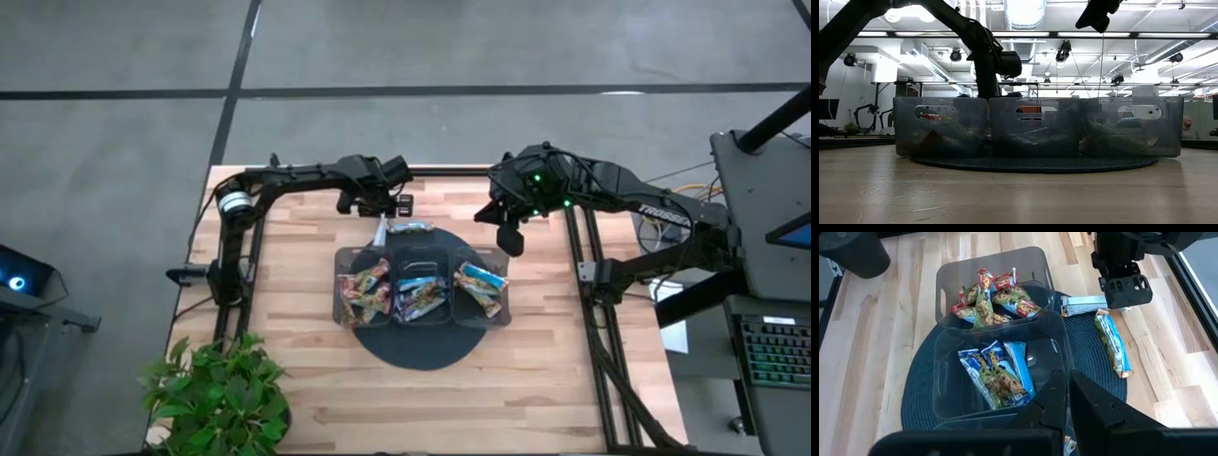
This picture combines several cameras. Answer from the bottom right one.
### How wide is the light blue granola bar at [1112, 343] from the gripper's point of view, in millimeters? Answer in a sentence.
The breadth of the light blue granola bar at [1112, 343] is about 30 millimeters.

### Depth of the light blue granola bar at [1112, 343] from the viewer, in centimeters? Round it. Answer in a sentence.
Relative to the camera, the light blue granola bar at [1112, 343] sits at a depth of 39 centimeters.

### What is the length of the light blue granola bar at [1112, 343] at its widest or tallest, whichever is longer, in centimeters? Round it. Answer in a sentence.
Tip to tip, the light blue granola bar at [1112, 343] measures about 13 centimeters.

